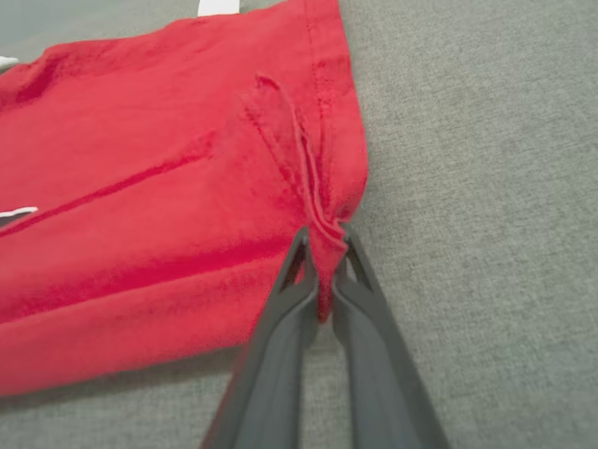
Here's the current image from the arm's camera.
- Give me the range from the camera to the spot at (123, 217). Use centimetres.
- I'd estimate 14.8 centimetres.
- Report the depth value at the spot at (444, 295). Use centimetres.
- Somewhere near 11.6 centimetres.
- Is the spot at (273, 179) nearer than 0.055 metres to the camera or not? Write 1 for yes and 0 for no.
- 0
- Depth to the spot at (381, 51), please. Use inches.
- The spot at (381, 51) sits about 7.2 inches away.
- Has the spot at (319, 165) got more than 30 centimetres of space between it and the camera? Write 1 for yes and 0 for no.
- 0
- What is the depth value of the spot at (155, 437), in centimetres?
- That's 11.6 centimetres.
